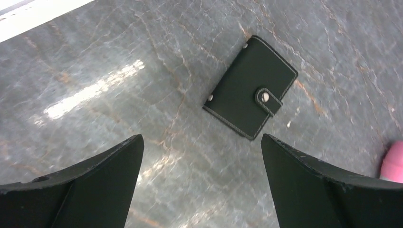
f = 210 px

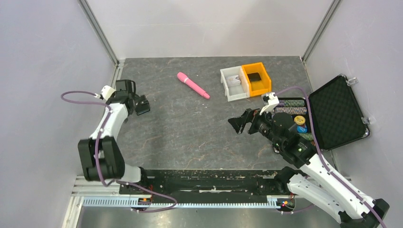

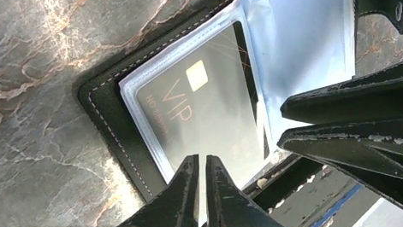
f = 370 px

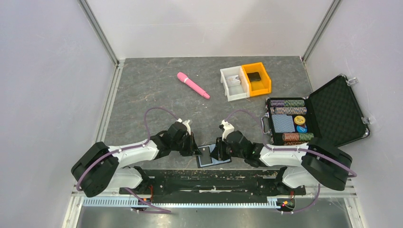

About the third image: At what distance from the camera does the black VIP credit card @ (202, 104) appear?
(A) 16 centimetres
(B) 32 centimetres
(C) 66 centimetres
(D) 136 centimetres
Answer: (A) 16 centimetres
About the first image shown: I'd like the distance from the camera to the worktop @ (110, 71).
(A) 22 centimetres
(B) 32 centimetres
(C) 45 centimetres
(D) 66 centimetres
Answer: (A) 22 centimetres
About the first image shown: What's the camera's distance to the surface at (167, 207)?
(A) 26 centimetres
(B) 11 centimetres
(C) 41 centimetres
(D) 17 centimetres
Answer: (A) 26 centimetres
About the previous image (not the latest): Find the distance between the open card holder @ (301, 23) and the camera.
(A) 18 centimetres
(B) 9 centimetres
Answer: (A) 18 centimetres
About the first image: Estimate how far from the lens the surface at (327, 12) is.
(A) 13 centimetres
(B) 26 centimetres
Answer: (B) 26 centimetres
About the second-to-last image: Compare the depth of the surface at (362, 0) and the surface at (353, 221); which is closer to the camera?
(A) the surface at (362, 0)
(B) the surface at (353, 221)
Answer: (A) the surface at (362, 0)
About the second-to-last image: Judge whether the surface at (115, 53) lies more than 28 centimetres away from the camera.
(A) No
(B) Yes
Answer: (A) No
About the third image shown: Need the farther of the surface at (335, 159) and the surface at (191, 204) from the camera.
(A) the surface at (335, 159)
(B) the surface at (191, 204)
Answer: (A) the surface at (335, 159)
